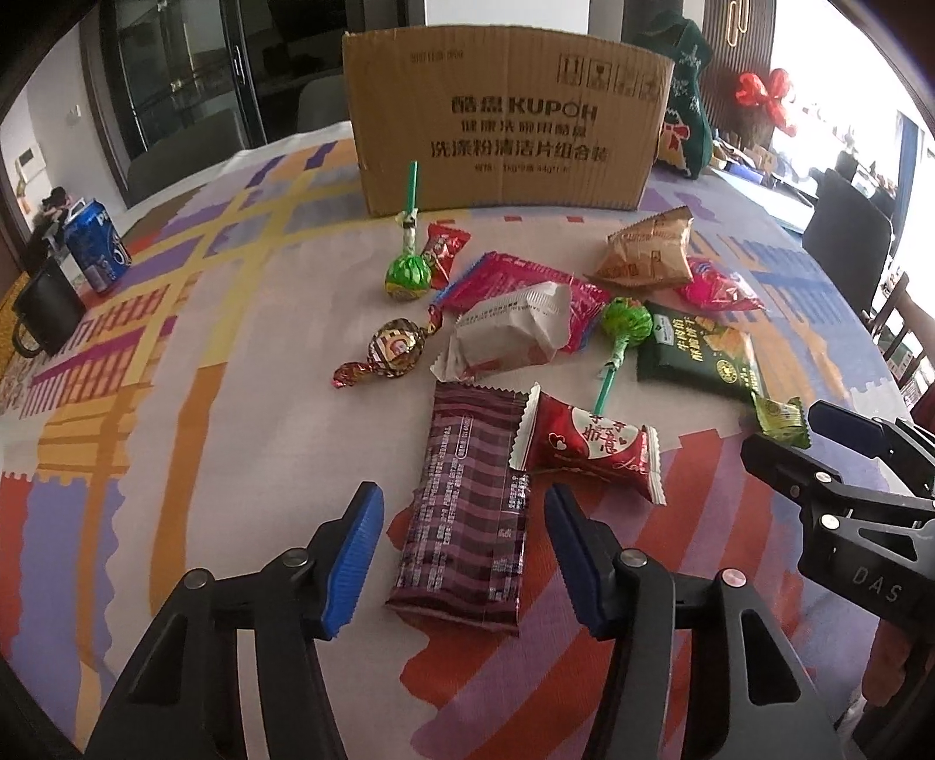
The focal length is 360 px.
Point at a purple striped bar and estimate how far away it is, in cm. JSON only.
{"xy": [467, 514], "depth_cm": 12.3}
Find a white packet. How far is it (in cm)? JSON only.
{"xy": [508, 333], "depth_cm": 13.5}
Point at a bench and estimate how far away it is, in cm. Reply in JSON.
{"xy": [176, 467], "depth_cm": 13.8}
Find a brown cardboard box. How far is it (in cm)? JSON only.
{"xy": [508, 123], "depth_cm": 19.3}
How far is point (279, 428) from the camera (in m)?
0.151
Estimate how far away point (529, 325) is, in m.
0.130
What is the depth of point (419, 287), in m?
0.186
